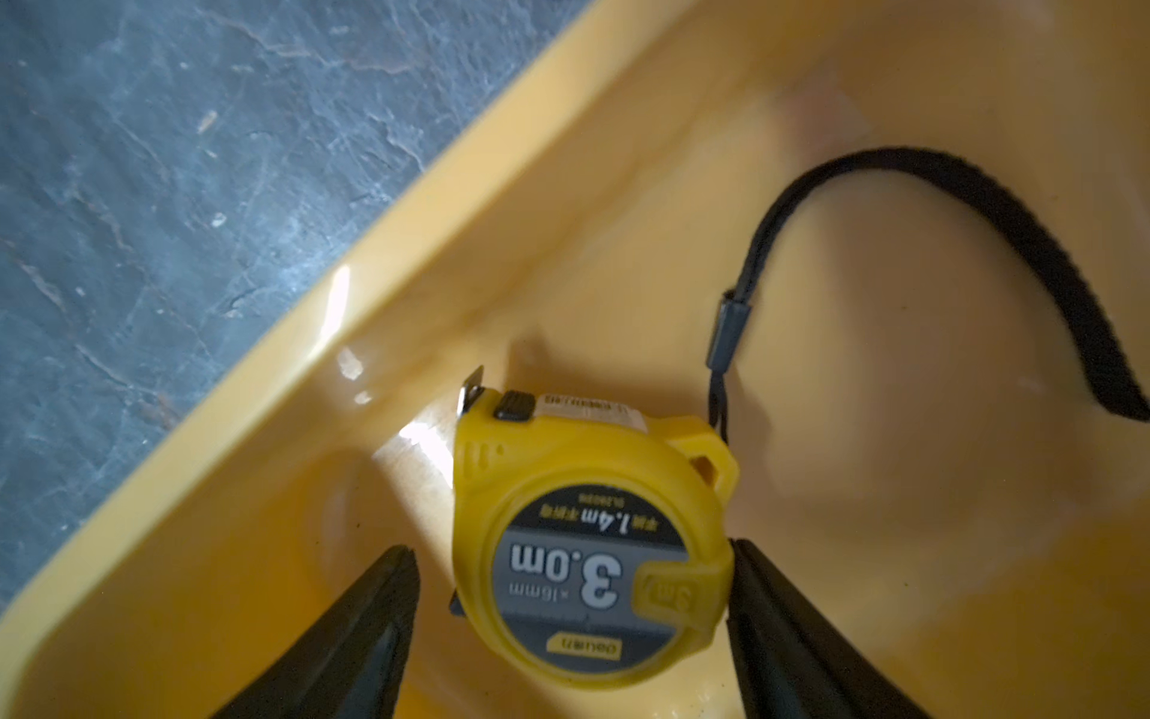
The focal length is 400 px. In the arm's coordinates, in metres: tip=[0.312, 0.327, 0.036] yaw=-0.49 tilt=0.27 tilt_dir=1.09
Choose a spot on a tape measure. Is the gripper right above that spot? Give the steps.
Tape measure: pixel (593, 558)
Where the gripper would land: (569, 578)
Offset right in the picture: about 0.005 m
Offset up in the picture: about 0.015 m
Picture right, in the arm's axes = (cos(yaw), sin(yaw)) = (cos(-0.49), sin(-0.49)) = (0.882, -0.471)
Picture up, in the arm's axes = (-sin(yaw), cos(yaw)) = (0.471, 0.882)
Move = offset right * picture right + offset up * picture up = 0.005 * (0.882, -0.471) + 0.015 * (0.471, 0.882) = (0.011, 0.011) m
New position = tip + move = (0.312, 0.327) + (0.011, 0.011) = (0.323, 0.338) m
Distance to move = sqrt(0.011^2 + 0.011^2) = 0.016 m
Lined up (within 0.02 m)? 0.016 < 0.02, so yes
